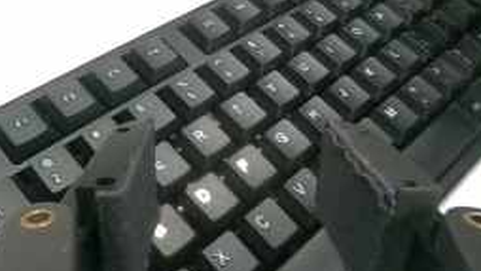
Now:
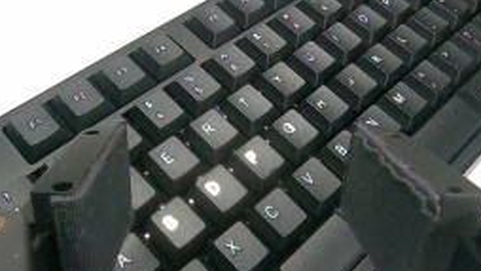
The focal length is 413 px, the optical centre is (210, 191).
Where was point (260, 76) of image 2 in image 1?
[253, 84]
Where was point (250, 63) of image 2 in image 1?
[245, 71]
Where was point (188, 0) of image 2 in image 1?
[182, 5]
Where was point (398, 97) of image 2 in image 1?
[390, 111]
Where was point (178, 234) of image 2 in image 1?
[167, 242]
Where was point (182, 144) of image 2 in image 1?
[173, 150]
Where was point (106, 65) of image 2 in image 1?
[98, 66]
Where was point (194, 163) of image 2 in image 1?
[184, 170]
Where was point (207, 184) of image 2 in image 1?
[197, 192]
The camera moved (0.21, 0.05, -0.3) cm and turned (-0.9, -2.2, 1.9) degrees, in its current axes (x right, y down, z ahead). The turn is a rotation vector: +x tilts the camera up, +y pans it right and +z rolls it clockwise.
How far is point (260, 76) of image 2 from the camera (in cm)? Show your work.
Match in image 1: (253, 84)
Lens distortion: small
Corrected for the turn = (253, 84) rotated by (0.9, 2.2, -1.9) degrees = (266, 75)
Shift in x = 266 − 260 = 6 px, too small to triangulate
Depth ≈ 16.2 cm
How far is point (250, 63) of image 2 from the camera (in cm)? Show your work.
Match in image 1: (245, 71)
Lens distortion: small
Corrected for the turn = (245, 71) rotated by (0.9, 2.2, -1.9) degrees = (257, 62)
Shift in x = 257 − 250 = 7 px, too small to triangulate
Depth ≈ 16.2 cm
